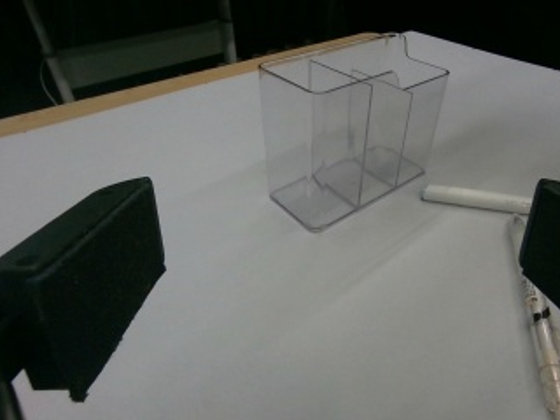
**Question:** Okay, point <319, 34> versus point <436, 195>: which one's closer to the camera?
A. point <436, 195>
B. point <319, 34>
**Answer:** A

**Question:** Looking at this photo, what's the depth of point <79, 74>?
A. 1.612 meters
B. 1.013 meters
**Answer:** A

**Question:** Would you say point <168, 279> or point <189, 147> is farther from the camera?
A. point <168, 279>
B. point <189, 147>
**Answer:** B

